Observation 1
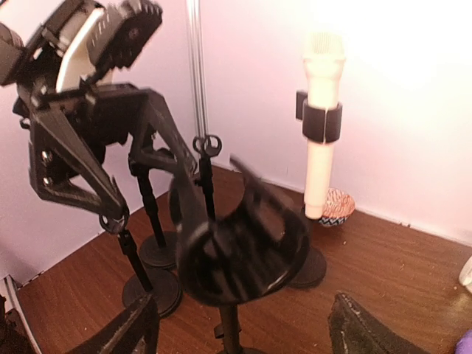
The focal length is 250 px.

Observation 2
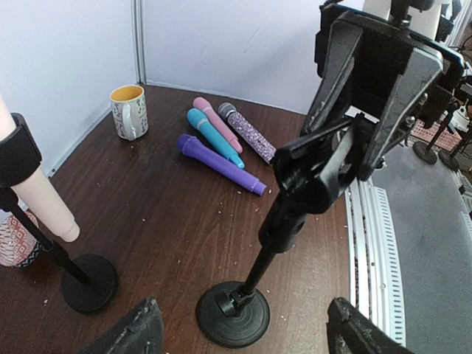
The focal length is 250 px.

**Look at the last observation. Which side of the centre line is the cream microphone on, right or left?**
left

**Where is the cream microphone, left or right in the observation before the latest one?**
right

